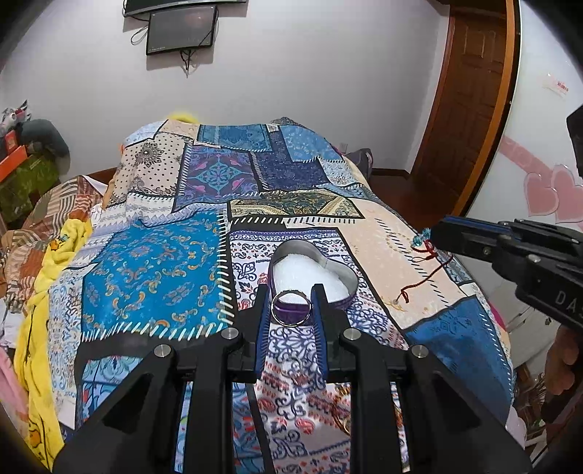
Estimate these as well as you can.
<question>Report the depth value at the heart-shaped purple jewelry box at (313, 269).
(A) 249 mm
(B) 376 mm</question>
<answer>A</answer>
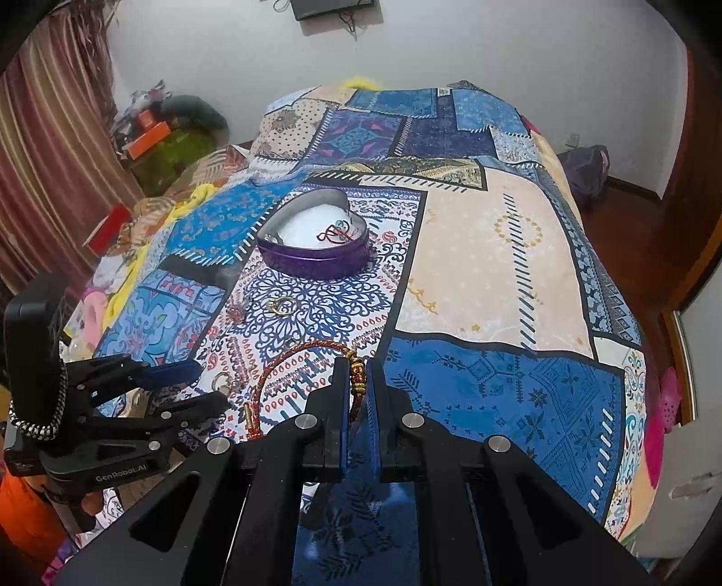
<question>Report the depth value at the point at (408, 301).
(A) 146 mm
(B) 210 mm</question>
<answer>B</answer>
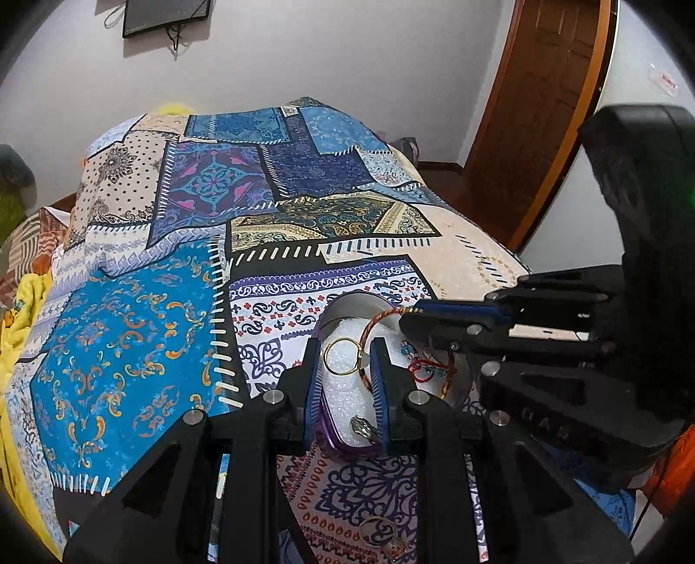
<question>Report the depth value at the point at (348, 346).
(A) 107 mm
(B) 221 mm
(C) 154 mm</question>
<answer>C</answer>
